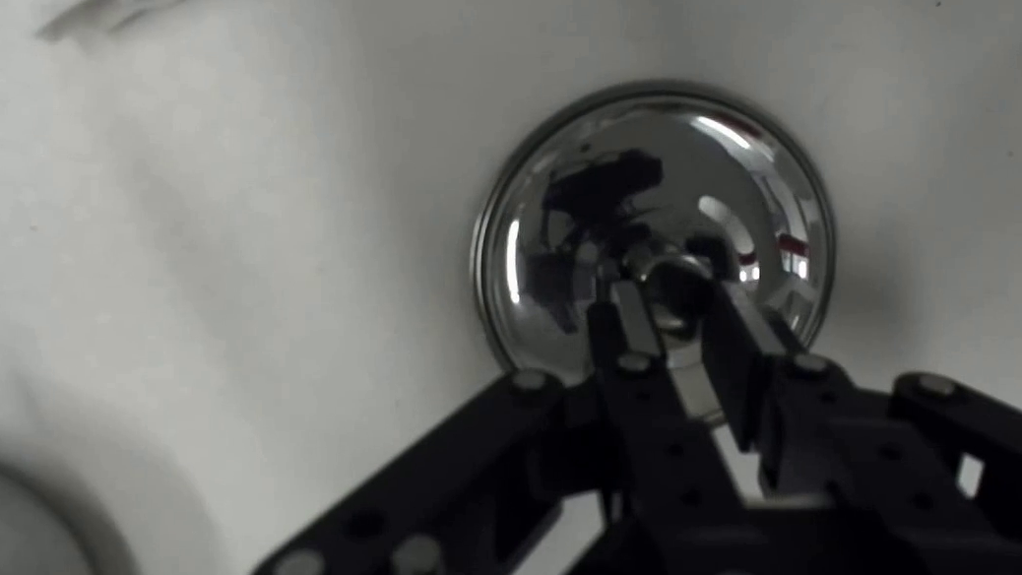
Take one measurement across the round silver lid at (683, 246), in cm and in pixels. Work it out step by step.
Real span ≈ 9.0 cm
Opposite edges: (489, 200), (831, 282)
Span in the image = √((831 − 489)² + (282 − 200)²) = 352 px
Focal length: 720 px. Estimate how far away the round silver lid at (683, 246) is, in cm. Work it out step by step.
Depth = focal length × real span ÷ span in the image = 720 × 9.0 ÷ 352 = 18.4 cm
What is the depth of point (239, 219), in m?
0.179
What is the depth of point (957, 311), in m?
0.196
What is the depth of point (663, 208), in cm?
17.9
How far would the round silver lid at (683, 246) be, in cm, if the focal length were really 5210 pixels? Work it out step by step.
Depth = focal length × real span ÷ span in the image = 5210 × 9.0 ÷ 352 = 133.2 cm
